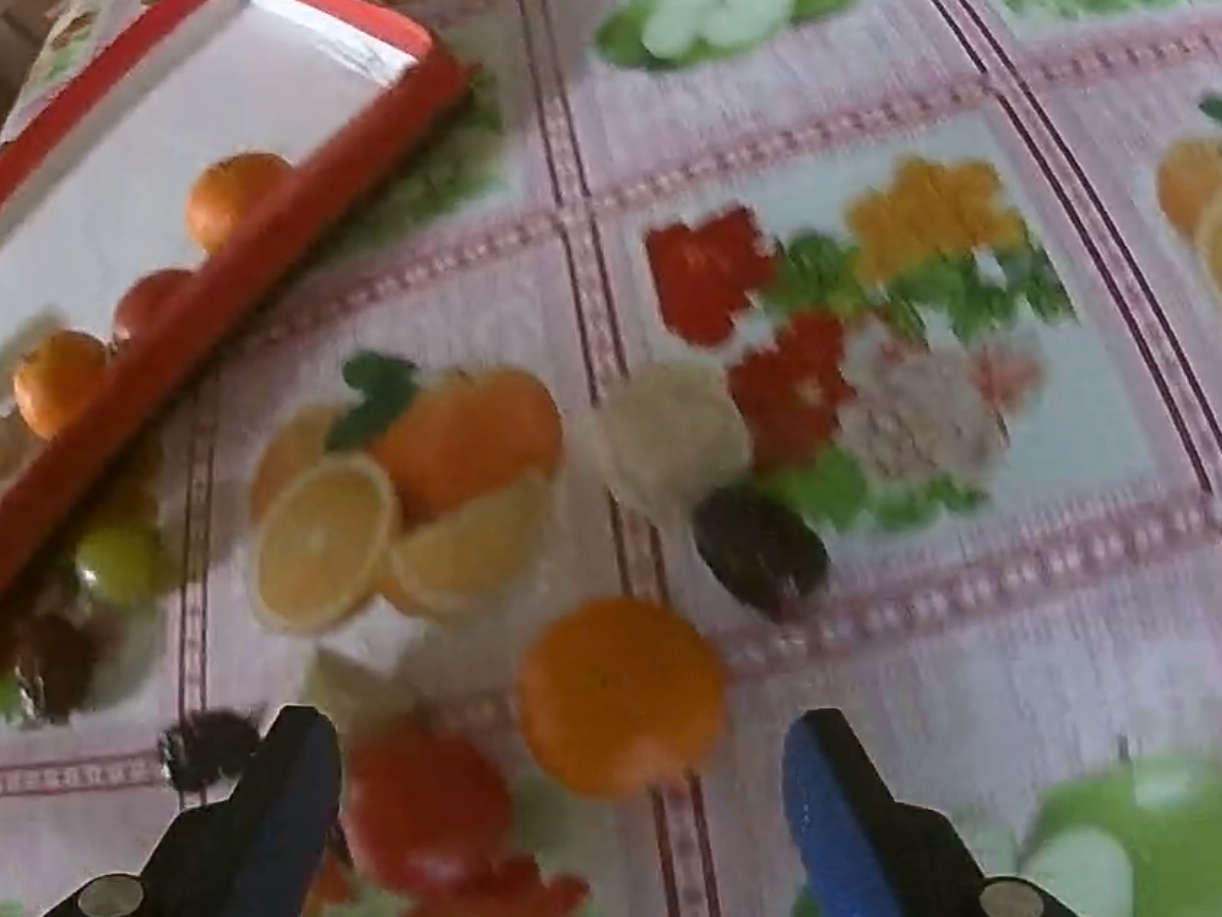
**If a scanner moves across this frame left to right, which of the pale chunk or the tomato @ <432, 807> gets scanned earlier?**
the tomato

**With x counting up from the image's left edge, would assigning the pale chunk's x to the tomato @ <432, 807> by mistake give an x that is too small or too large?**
too large

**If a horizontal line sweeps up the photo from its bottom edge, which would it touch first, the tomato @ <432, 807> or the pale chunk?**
the tomato

